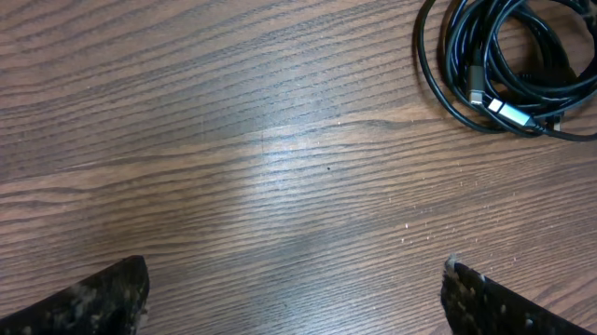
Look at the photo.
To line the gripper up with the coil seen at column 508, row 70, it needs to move 0.143 m right.
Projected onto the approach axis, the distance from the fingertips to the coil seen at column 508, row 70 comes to 0.143 m.
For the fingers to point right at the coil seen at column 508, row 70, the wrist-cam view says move up.
